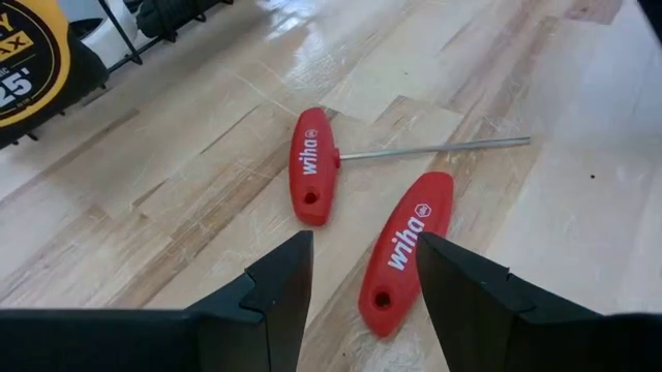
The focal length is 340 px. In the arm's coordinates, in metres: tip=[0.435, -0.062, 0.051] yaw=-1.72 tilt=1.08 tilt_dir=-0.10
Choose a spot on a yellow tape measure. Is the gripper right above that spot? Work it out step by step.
Yellow tape measure: pixel (26, 72)
Where the gripper would land: (367, 285)
Gap right in the picture ≈ -0.142 m
Gap up in the picture ≈ 0.077 m
Picture right, in the arm's axes = (cos(yaw), sin(yaw)) = (cos(-1.72), sin(-1.72)) = (-0.149, -0.989)
Picture up, in the arm's axes = (-sin(yaw), cos(yaw)) = (0.989, -0.149)
Move = gap right × picture right + gap up × picture up = -0.142 × (-0.149, -0.989) + 0.077 × (0.989, -0.149) = (0.097, 0.129) m
Goal = tip + move = (0.435, -0.062) + (0.097, 0.129) = (0.532, 0.067) m
Distance to move = √(0.097² + 0.129²) = 0.161 m
Lined up (within 0.02 m)? 0.161 ≥ 0.02, so no
